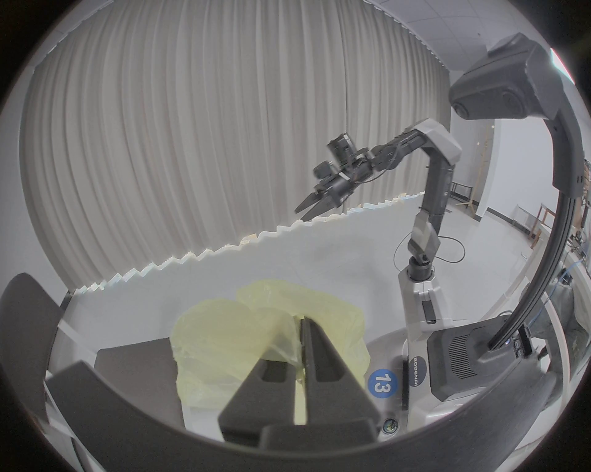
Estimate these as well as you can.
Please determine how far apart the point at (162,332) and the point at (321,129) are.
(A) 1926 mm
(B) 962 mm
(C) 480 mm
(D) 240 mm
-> (A) 1926 mm
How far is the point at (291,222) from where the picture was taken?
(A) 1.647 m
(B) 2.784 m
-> (A) 1.647 m
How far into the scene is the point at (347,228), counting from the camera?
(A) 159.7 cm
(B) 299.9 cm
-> (A) 159.7 cm
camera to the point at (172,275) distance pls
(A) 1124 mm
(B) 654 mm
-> (A) 1124 mm
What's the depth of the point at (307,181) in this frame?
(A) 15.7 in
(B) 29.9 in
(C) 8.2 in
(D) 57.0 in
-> (D) 57.0 in
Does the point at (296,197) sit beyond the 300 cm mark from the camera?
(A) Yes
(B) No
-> (B) No
